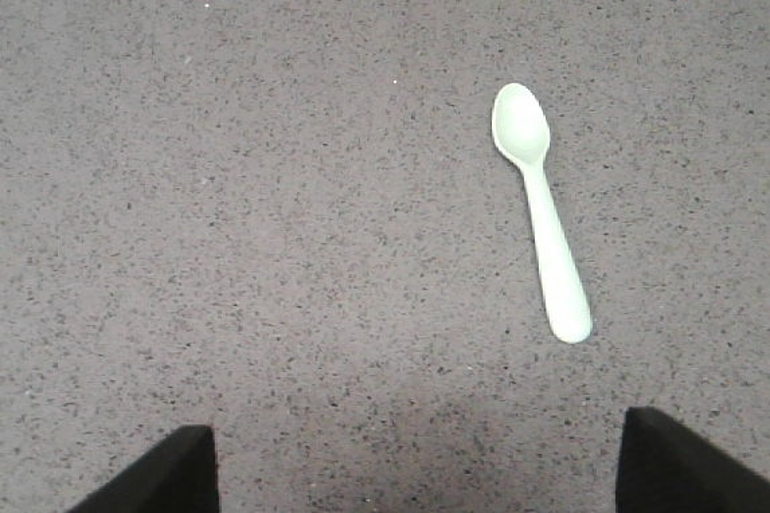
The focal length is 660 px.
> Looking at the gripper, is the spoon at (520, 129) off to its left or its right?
right
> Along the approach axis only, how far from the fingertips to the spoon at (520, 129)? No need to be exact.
0.29 metres
